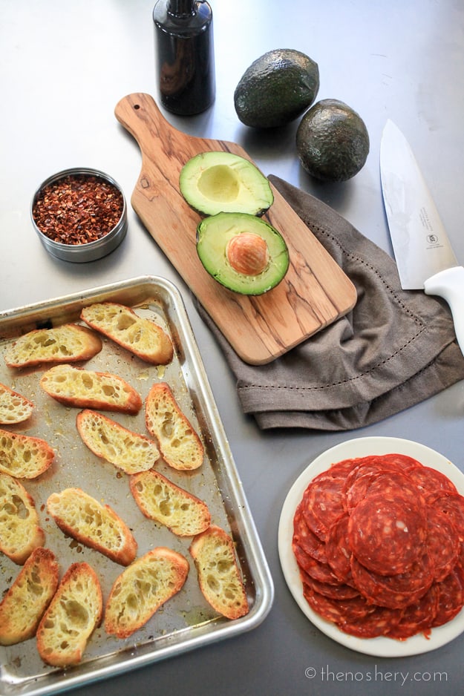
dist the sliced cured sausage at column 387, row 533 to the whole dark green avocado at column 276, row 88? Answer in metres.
~0.441m
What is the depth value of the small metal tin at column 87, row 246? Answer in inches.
~35.1in
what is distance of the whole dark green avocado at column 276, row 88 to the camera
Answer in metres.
~0.929m
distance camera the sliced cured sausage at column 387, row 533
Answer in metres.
~0.783m
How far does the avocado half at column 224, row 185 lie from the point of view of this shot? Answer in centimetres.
~90.9cm
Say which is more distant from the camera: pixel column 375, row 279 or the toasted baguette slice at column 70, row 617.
Pixel column 375, row 279
